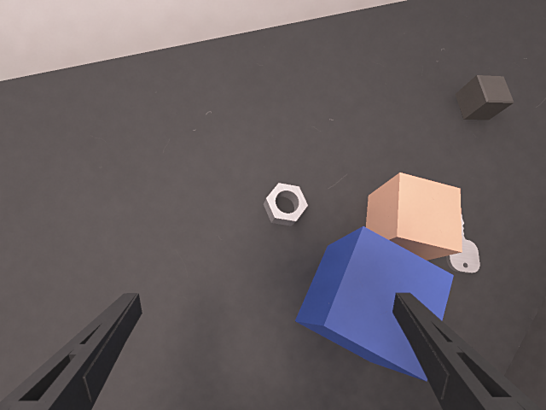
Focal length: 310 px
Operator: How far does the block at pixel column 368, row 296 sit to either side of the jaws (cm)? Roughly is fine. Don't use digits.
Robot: Five centimetres right.
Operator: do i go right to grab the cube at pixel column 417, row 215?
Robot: Yes.
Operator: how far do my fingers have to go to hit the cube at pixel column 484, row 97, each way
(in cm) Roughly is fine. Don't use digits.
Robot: Eighteen centimetres right, six centimetres up, nineteen centimetres forward.
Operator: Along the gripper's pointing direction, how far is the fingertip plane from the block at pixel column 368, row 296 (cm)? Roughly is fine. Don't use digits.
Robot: Four centimetres.
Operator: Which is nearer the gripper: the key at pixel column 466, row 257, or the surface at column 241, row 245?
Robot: The surface at column 241, row 245.
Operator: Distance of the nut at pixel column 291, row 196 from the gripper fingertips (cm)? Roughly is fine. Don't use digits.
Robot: Twelve centimetres.
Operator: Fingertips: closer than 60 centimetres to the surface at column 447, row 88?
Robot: Yes.
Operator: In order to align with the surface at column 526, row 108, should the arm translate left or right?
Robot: Right.
